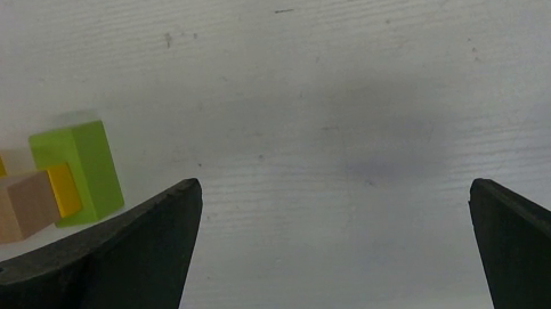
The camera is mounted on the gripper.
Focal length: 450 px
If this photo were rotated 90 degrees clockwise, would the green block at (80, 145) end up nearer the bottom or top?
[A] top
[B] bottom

[A] top

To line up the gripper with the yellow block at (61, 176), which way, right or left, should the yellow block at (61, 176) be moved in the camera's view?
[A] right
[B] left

[A] right

